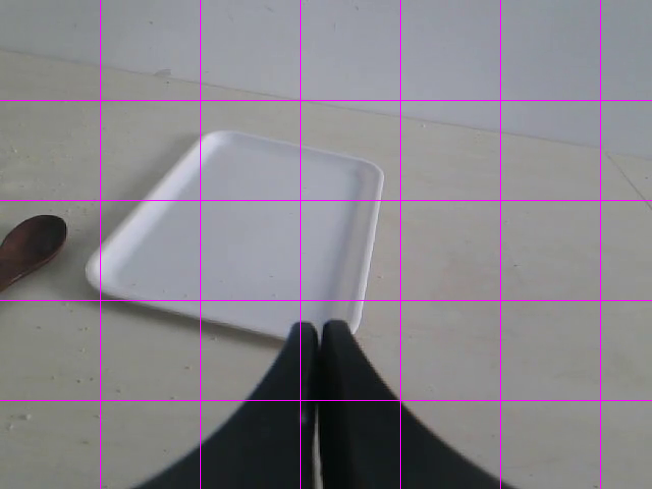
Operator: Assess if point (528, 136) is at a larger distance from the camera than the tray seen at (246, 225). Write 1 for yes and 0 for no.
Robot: 1
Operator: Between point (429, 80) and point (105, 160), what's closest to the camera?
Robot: Point (105, 160)
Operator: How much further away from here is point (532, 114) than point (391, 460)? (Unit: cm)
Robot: Roughly 58.4 cm
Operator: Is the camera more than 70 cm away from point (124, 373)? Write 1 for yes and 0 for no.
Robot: 0
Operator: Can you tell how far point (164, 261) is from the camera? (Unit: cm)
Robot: Roughly 38.0 cm
